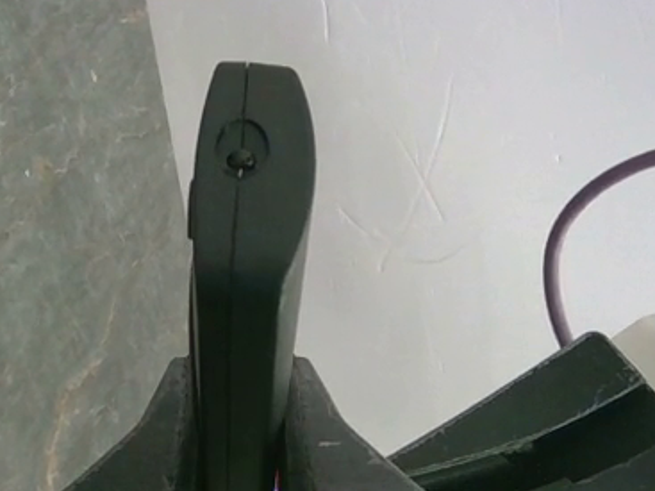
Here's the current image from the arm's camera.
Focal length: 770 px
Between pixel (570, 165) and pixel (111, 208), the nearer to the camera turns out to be pixel (111, 208).
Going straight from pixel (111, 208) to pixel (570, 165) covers 42.5 centimetres.
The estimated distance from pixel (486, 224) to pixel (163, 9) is 38.5 centimetres.
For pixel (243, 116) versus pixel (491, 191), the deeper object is pixel (491, 191).
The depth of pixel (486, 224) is 77.4 centimetres.
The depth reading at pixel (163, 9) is 76.9 centimetres.
